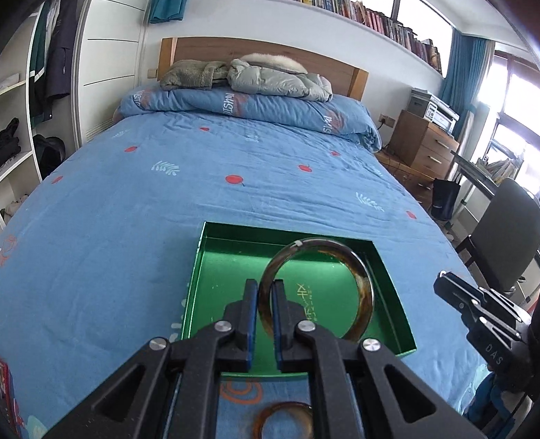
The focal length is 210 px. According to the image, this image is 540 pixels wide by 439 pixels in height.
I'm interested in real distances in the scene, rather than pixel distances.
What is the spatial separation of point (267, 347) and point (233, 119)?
100.1cm

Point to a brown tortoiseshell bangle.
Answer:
(366, 290)

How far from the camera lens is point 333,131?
1.094m

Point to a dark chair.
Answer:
(502, 238)

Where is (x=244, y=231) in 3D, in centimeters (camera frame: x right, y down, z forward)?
(-3.9, 1.8, 32.8)

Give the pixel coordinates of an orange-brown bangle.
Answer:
(268, 411)

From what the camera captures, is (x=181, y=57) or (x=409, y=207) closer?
(x=409, y=207)

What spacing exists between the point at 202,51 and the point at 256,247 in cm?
153.6

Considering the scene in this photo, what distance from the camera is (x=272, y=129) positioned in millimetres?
944

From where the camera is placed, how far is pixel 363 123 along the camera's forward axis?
1.081 metres

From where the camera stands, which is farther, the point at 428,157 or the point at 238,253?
the point at 428,157

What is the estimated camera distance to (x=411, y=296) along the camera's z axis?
0.316 metres

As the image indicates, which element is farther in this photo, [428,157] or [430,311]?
[428,157]

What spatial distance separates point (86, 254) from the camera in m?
0.242

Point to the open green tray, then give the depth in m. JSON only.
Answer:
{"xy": [226, 279], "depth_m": 0.277}

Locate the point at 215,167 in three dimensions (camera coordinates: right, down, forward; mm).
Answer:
(-139, -136, 524)

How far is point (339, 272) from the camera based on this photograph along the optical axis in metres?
0.330

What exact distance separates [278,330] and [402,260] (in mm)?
436

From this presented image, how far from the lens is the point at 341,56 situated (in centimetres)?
119.6

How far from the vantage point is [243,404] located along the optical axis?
6.15 inches

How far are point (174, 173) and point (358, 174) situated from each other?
2.049 feet
